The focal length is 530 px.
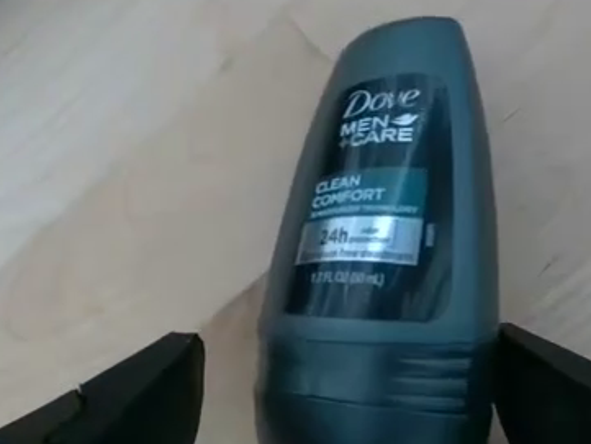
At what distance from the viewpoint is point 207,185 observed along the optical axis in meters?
0.130

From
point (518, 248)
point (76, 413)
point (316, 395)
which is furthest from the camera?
point (518, 248)

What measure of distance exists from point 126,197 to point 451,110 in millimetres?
80

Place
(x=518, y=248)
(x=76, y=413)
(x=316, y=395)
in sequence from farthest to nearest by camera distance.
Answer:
(x=518, y=248) → (x=316, y=395) → (x=76, y=413)

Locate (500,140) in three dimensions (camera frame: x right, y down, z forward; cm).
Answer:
(4.7, -1.9, 12.3)

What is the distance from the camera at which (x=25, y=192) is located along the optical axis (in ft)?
0.445

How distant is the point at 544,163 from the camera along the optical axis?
121 millimetres

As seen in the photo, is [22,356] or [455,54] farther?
[22,356]

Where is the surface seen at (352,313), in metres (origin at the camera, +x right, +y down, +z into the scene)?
(0.010, 0.015, 0.089)

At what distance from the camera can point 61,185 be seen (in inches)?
5.29

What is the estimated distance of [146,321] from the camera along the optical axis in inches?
5.02

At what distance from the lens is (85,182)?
5.27 inches

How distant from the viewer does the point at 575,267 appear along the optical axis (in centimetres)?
11.8

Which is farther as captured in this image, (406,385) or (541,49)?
(541,49)

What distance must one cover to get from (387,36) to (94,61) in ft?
0.251

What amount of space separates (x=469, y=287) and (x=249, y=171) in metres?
0.062

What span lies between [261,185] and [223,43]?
0.122ft

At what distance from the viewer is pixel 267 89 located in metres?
0.131

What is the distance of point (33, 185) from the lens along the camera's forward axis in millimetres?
135

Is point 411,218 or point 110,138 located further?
point 110,138

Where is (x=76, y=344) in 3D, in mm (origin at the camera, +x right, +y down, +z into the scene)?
(-54, 30, 129)

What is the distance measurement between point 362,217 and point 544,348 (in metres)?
0.038
